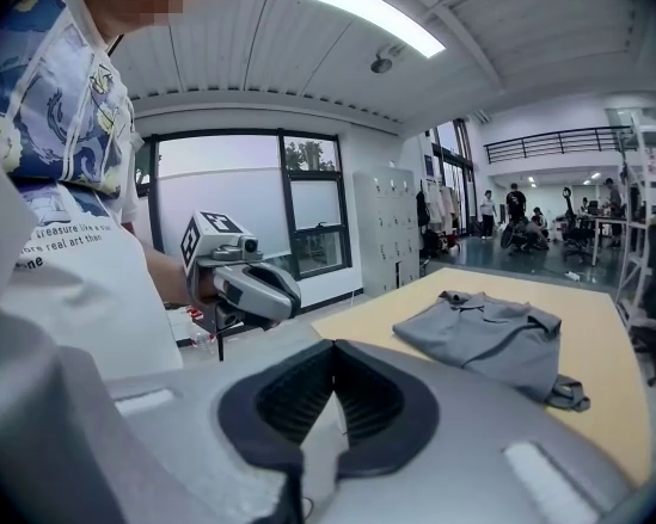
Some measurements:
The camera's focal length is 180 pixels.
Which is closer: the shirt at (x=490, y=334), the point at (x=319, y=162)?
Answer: the shirt at (x=490, y=334)
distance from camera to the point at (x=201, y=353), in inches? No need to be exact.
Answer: 61 inches
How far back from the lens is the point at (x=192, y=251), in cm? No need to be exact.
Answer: 19 centimeters
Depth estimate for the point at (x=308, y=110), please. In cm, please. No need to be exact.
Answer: 196 centimeters
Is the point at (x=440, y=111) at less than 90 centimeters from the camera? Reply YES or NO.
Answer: NO
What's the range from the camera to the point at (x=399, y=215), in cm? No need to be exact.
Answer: 243 centimeters
